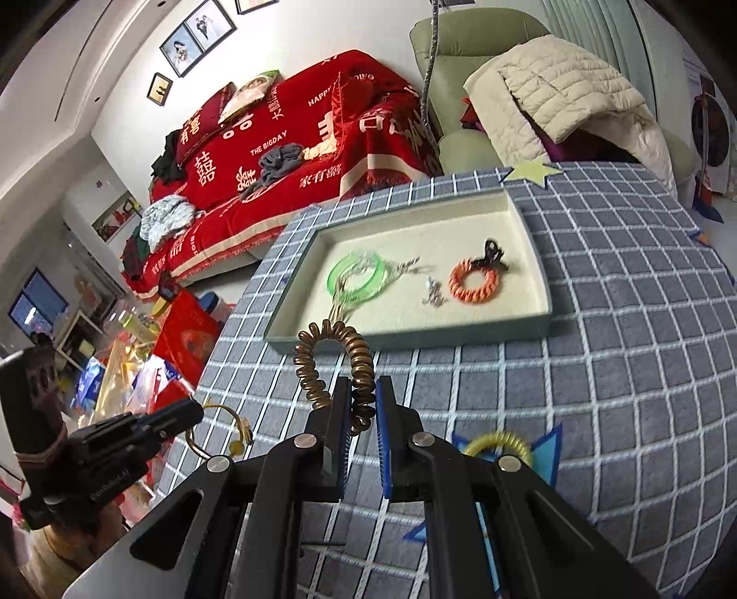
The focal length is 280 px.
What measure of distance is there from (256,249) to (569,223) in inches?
57.11

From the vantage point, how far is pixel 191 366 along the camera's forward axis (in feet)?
1.628

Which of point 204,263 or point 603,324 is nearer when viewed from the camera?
point 603,324

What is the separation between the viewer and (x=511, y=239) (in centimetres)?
29.2

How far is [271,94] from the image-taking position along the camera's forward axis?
1.276m

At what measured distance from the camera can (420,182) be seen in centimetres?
46.3

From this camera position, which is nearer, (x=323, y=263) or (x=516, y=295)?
(x=516, y=295)

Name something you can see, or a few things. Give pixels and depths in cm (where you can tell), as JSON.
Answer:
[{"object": "orange braided band", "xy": [474, 282]}, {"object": "green bangle", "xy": [357, 278]}, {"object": "shallow grey tray", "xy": [535, 328], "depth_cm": 19.8}, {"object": "yellow spiral hair tie", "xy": [500, 442]}, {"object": "brown spiral hair tie", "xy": [343, 355]}]

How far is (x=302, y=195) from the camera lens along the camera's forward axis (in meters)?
1.106

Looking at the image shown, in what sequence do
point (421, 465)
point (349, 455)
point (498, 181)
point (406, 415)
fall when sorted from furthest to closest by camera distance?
1. point (498, 181)
2. point (349, 455)
3. point (406, 415)
4. point (421, 465)

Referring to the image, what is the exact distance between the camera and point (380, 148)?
33.14 inches

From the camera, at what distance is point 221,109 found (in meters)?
1.372

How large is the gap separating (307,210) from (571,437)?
0.616 m

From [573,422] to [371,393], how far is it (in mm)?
161

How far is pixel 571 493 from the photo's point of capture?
0.122 metres

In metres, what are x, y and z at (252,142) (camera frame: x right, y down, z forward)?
(-0.703, -1.118, 1.495)

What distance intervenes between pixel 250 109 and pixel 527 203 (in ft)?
5.948

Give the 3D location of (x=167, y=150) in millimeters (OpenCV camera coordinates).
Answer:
(-1627, -1386, 1668)
